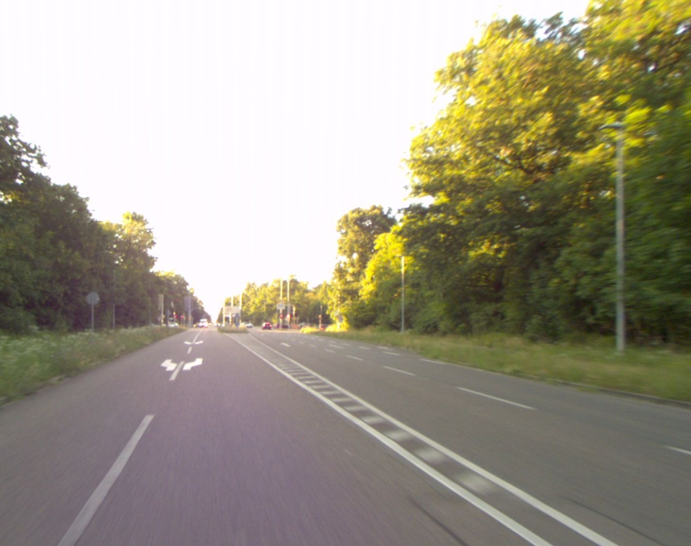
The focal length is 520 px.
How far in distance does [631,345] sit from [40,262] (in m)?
35.3

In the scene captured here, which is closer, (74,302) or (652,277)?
(652,277)

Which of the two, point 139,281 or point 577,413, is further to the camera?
point 139,281

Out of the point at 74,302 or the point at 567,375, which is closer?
the point at 567,375

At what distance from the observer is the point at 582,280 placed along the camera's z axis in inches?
1088

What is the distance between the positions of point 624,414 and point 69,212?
3891cm

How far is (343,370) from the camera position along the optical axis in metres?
17.2

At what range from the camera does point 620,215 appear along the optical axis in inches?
955

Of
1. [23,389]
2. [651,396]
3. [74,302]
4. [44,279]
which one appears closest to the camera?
[23,389]

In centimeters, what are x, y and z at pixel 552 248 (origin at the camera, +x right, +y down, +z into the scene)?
(1084, -114, 3358)

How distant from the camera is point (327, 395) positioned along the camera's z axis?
11.1 meters

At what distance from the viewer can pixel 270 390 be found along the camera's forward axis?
11659 millimetres

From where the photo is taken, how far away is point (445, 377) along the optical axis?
54.8 ft

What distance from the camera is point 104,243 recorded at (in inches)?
1785

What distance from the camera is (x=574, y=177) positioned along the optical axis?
27.0 metres

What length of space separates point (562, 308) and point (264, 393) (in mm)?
25865

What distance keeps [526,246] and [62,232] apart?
31520 mm

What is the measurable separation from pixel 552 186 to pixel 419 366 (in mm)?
12104

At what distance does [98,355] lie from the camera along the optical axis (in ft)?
63.1

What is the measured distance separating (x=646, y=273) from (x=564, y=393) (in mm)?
9689

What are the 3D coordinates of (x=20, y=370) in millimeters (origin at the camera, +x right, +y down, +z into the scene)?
(-8490, 2516, 11866)

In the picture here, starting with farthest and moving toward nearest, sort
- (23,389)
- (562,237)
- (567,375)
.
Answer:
(562,237) > (567,375) > (23,389)

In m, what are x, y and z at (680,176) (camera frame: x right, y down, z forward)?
(11.69, -3.34, 23.76)
